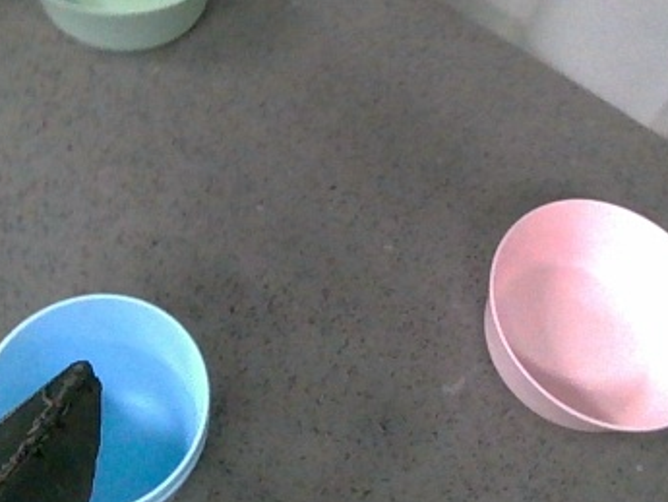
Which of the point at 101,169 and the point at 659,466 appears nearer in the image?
the point at 659,466

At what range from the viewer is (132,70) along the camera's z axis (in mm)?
462

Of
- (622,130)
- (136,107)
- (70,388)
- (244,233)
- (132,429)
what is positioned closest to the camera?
(70,388)

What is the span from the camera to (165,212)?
41.8cm

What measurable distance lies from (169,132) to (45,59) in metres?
0.091

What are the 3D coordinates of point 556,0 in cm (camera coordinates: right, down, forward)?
(14.5, -16.3, 49.0)

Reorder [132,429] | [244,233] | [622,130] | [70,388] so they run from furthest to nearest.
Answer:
[622,130]
[244,233]
[132,429]
[70,388]

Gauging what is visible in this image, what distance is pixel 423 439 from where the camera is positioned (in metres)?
0.377

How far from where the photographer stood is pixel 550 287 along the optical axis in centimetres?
42.2

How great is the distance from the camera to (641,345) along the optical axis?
406 millimetres

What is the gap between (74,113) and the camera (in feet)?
1.447

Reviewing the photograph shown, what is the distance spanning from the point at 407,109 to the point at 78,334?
261mm

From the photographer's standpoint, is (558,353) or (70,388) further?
(558,353)

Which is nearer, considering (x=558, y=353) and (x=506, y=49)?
(x=558, y=353)

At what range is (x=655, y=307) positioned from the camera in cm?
40.8

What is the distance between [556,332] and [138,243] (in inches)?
8.90

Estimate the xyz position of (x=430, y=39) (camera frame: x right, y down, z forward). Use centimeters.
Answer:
(6.5, -14.3, 51.2)

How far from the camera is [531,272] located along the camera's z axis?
418 millimetres

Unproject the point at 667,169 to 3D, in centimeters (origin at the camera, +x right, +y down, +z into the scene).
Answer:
(21.3, -5.2, 48.5)

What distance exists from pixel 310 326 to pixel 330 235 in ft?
0.183

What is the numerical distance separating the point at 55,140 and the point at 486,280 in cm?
25.2

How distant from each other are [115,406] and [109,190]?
124 millimetres

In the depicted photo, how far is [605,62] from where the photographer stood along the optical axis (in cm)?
49.0
